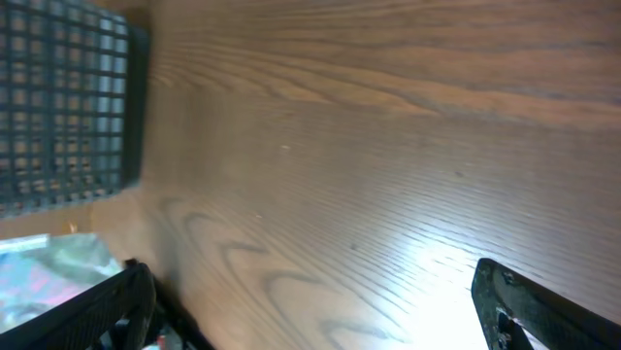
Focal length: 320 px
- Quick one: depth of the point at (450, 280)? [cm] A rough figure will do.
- 23 cm
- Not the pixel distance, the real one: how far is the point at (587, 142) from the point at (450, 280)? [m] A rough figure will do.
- 0.12 m
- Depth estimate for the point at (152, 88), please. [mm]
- 588 mm
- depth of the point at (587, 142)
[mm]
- 179 mm
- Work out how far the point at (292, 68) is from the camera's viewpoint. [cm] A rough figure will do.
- 34 cm
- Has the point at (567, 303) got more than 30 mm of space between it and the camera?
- yes
